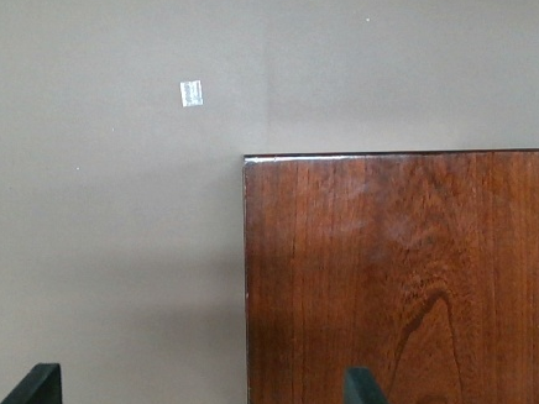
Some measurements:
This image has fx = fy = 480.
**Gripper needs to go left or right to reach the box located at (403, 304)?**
Should be right.

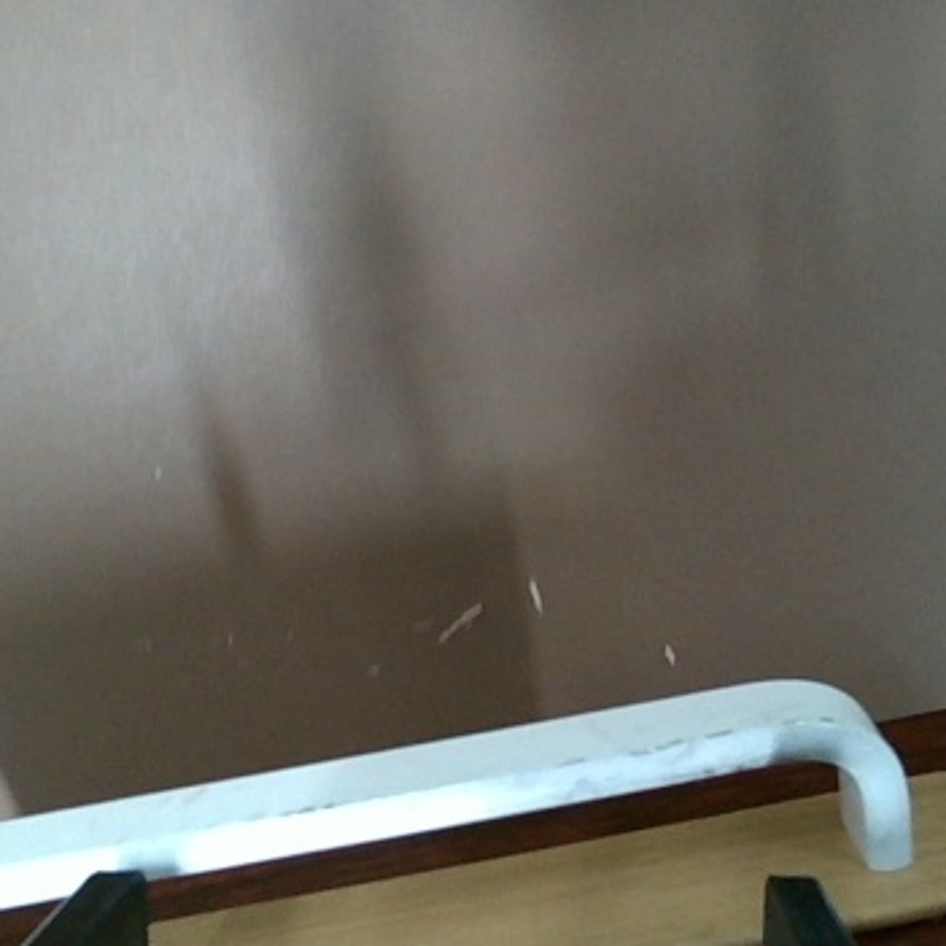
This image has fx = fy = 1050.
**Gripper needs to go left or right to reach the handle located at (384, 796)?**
Should be left.

